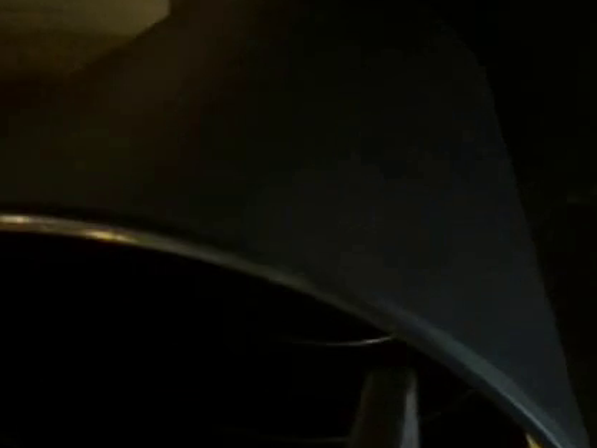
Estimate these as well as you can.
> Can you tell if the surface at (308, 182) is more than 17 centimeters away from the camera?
yes
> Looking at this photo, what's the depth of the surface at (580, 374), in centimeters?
Somewhere near 57.1 centimeters.
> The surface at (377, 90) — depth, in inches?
Close to 12.9 inches.
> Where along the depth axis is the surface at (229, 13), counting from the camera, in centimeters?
That's 39.6 centimeters.
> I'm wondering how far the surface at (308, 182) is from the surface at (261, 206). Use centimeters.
My estimate is 2.3 centimeters.
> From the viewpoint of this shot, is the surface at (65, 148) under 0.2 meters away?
no
